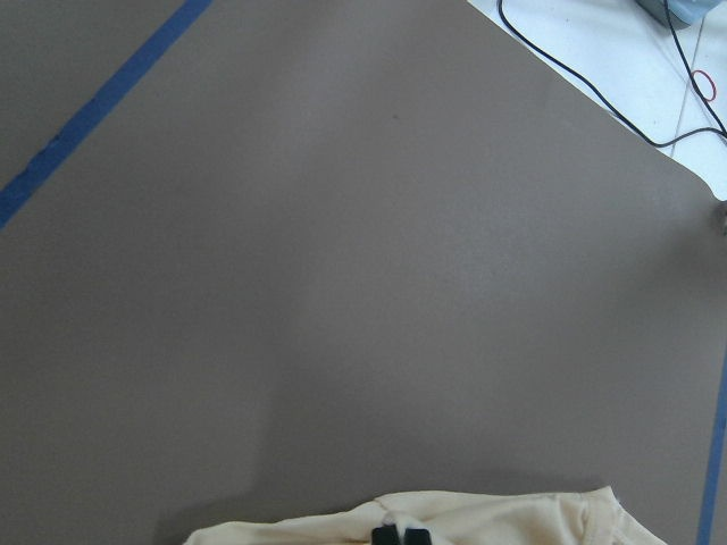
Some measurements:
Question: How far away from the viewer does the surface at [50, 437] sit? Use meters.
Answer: Approximately 0.200 meters.

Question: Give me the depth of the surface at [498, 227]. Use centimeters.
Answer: Close to 31.2 centimeters.

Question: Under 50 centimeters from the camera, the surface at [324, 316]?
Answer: yes

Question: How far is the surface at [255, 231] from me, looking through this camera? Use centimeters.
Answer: 25.4 centimeters.

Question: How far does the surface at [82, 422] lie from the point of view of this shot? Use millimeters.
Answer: I'd estimate 205 millimeters.

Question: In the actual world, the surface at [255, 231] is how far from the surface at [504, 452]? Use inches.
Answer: They're about 6.7 inches apart.

